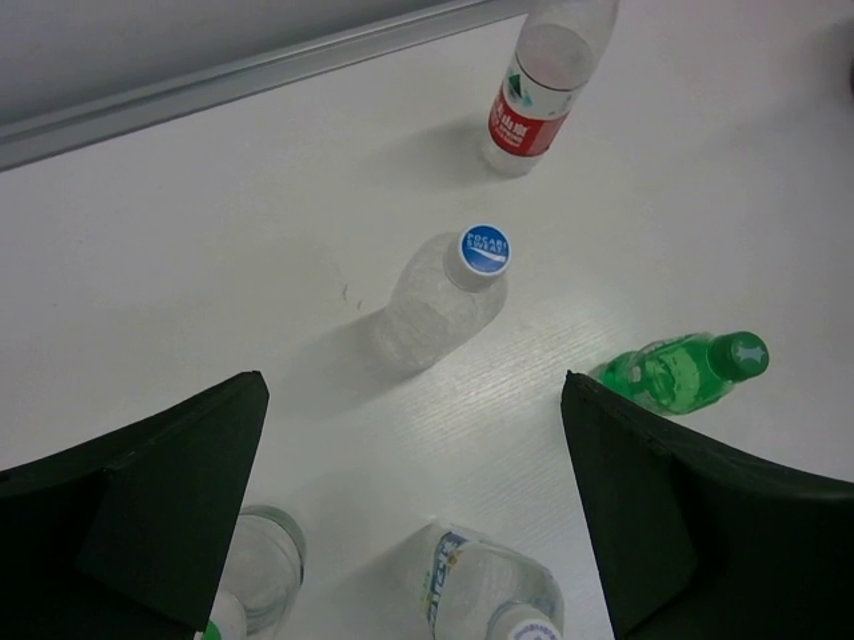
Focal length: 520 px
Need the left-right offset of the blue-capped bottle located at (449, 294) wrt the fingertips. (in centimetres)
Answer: Right: 1.7 centimetres
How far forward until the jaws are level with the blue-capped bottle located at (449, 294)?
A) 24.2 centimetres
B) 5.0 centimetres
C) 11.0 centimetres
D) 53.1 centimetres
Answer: C)
